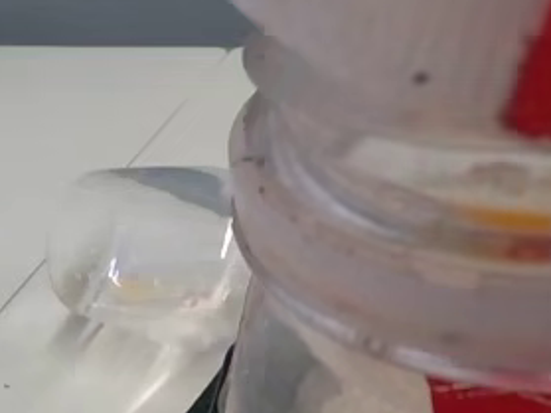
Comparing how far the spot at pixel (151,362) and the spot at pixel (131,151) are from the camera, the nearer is the spot at pixel (151,362).
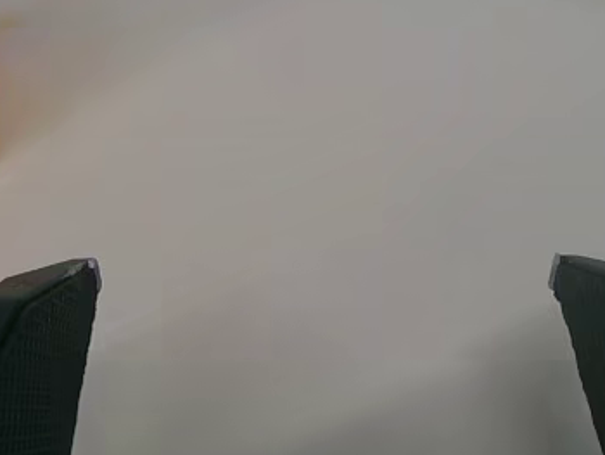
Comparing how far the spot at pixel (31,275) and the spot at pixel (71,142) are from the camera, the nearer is the spot at pixel (31,275).
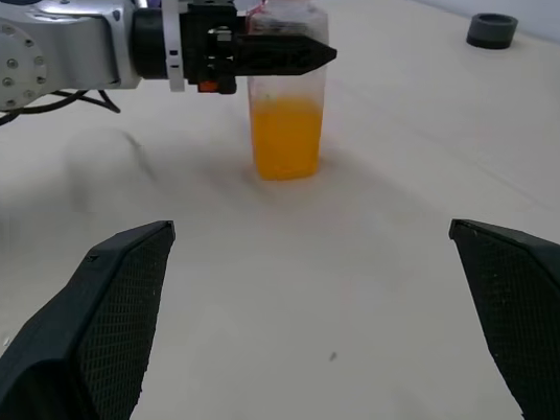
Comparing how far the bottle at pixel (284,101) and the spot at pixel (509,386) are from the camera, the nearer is the spot at pixel (509,386).
